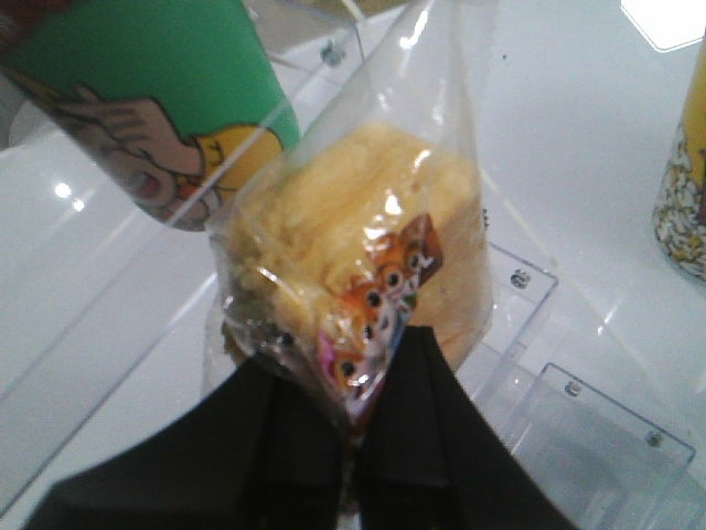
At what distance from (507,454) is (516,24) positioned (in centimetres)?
48.9

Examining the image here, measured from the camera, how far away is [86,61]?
12.6 cm

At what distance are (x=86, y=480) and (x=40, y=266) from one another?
1.551ft

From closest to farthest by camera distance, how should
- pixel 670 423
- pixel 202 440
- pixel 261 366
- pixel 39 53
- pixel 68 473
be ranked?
1. pixel 202 440
2. pixel 261 366
3. pixel 39 53
4. pixel 670 423
5. pixel 68 473

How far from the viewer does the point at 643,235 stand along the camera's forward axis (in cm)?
35.9

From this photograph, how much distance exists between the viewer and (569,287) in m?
0.353

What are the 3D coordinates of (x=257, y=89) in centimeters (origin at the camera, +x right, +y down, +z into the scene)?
(-2.9, -4.5, 16.1)

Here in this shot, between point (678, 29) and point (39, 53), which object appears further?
point (678, 29)

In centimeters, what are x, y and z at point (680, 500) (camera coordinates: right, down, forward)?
(16.8, 13.4, 27.9)

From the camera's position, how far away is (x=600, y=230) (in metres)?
0.369

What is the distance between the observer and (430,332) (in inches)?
4.42

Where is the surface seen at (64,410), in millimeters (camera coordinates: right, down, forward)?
(-207, 121, 390)

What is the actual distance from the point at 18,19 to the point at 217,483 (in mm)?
106

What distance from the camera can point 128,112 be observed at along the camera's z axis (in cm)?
13.9

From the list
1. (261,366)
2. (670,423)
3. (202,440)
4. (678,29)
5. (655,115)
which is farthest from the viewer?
(678,29)

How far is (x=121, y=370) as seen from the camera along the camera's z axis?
396mm

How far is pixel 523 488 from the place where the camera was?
7.0 centimetres

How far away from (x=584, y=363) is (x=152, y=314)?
0.304 meters

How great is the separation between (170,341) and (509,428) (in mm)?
243

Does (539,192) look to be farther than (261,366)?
Yes

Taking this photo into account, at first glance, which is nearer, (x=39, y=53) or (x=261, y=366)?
(x=261, y=366)

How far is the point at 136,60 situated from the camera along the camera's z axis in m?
0.129

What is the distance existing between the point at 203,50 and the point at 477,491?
0.389ft
